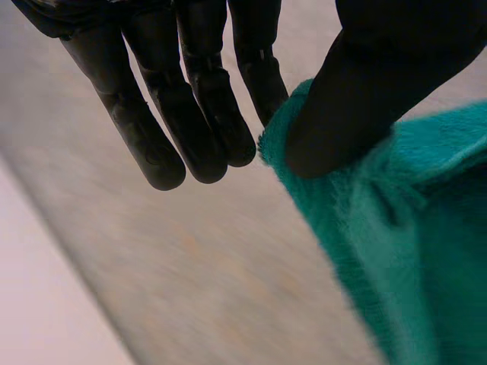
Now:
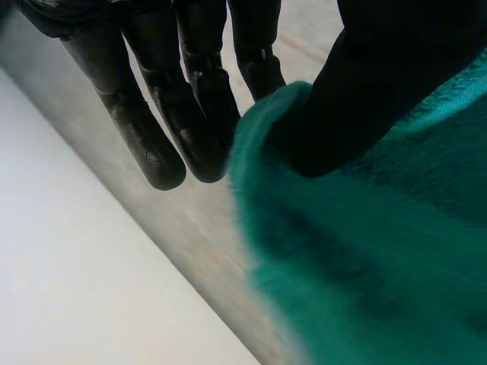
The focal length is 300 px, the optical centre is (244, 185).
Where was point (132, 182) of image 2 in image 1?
[48, 181]
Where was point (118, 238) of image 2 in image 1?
[17, 242]
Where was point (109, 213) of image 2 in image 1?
[13, 212]
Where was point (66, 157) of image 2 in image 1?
out of view
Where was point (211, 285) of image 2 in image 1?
[116, 305]
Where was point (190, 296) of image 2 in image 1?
[91, 316]
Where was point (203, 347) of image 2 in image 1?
out of view
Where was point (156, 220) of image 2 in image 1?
[68, 226]
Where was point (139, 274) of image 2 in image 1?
[34, 287]
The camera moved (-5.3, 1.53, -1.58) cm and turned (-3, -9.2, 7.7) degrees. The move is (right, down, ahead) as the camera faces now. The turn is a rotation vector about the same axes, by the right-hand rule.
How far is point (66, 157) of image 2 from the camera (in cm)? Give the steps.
Same point in image 1: out of view, so can't triangulate
Depth ≈ 85.4 cm
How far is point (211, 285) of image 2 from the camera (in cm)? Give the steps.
Same point in image 1: (116, 305)
Lens distortion: small
Without the rotation = (116, 305) rotated by (3, 9.2, -7.7) degrees = (186, 294)
Disparity in x = 186 − 211 = -25 px
Pixels from centre = 186 − 244 = -58 px
Depth = (focal length × move right − pixels from centre × move ahead) / disparity = (300 × (-5.3) − (-58) × (-1.58)) / (-25) = (-1590 − 91.64) / (-25) = -1681.64 / (-25) = 67.3 cm
